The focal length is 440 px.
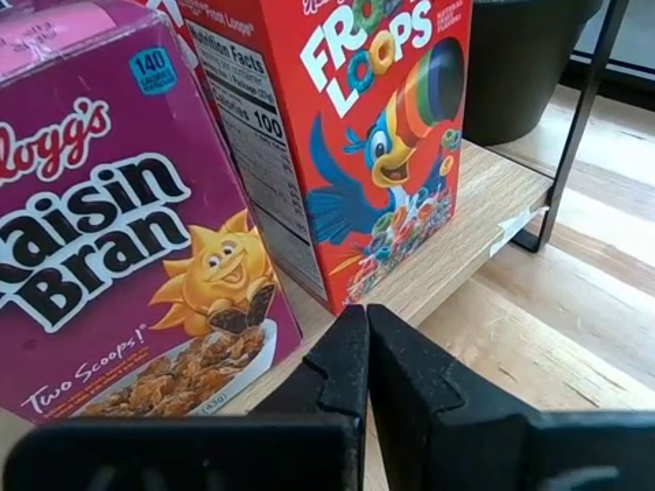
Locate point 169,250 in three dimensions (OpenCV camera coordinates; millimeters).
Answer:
(-38, 1, 105)

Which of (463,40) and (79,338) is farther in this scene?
(463,40)

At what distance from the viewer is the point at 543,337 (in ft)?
0.661

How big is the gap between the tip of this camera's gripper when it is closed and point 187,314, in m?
0.050

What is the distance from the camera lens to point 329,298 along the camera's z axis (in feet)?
0.536

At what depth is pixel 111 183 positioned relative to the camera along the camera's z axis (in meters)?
0.088

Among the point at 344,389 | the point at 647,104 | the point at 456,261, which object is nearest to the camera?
the point at 344,389

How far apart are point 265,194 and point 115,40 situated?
0.073 m

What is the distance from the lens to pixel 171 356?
12.4 centimetres

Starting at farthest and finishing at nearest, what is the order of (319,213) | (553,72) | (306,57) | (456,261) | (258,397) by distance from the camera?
1. (553,72)
2. (456,261)
3. (258,397)
4. (319,213)
5. (306,57)

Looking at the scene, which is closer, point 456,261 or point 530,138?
point 456,261

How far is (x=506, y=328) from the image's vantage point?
207 mm

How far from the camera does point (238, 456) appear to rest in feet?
0.114

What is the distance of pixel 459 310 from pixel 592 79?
114 millimetres

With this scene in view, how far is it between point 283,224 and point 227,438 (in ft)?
0.383

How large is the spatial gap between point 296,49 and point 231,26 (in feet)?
0.051

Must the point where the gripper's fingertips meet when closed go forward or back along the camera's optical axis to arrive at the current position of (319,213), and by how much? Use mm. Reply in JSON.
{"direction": "forward", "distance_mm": 23}

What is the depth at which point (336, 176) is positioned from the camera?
12.8 cm

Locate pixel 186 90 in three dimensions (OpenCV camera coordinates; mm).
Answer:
(-28, -31, 87)

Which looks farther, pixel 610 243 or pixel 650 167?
pixel 650 167

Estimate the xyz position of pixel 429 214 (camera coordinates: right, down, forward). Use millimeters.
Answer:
(41, -12, 178)

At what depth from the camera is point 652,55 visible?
302 millimetres

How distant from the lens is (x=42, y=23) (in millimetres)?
75

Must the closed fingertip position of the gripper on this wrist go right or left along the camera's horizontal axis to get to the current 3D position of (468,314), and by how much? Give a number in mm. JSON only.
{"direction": "right", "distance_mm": 58}

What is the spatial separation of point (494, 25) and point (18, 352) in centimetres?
23.5

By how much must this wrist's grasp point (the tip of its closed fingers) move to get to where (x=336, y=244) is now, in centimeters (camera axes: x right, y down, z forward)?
(-0.8, -1.9, 3.8)

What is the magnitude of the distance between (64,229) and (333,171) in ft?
0.226
